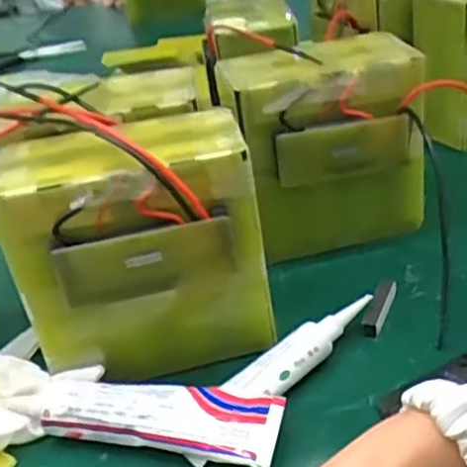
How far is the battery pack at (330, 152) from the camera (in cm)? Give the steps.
Edges: (308, 41), (308, 256)
Actual size ≈ 16.8 cm
Apparent size = 256 − 41 = 215 px
Focal length ≈ 680 px
Distance from the camera = focal length × actual size / apparent size = 680 × 16.8 / 215 = 53.1 cm
